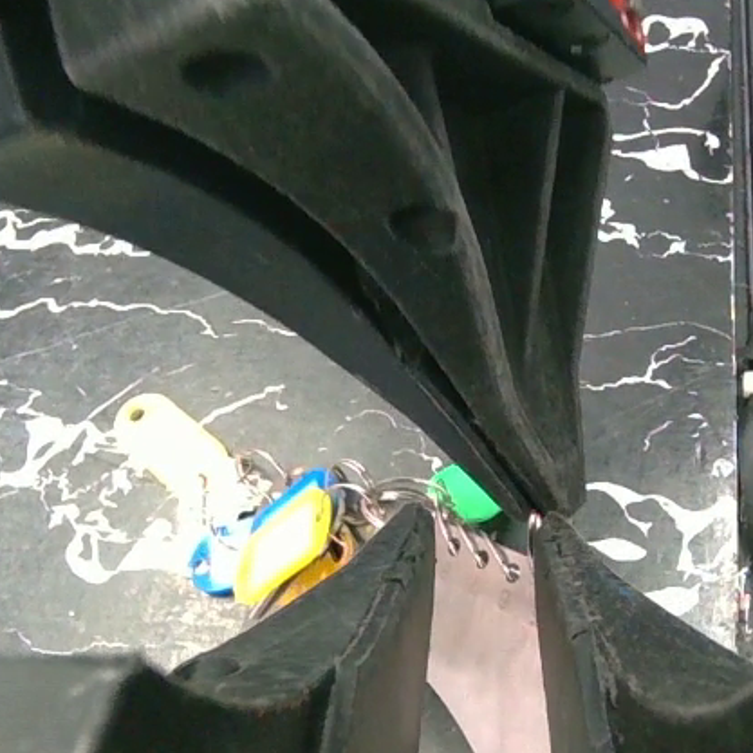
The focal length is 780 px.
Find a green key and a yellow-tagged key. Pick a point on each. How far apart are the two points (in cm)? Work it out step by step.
Green key: pixel (461, 502), depth: about 22.6 cm
Yellow-tagged key: pixel (291, 528), depth: about 21.5 cm
Difference across the image: about 4.7 cm
Depth difference = 22.6 - 21.5 = 1.1 cm
Total distance = sqrt(difference across the image^2 + depth difference^2) = sqrt(4.7^2 + 1.1^2) = 4.8 cm
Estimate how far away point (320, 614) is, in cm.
9.1
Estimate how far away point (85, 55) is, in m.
0.07
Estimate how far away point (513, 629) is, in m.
0.23
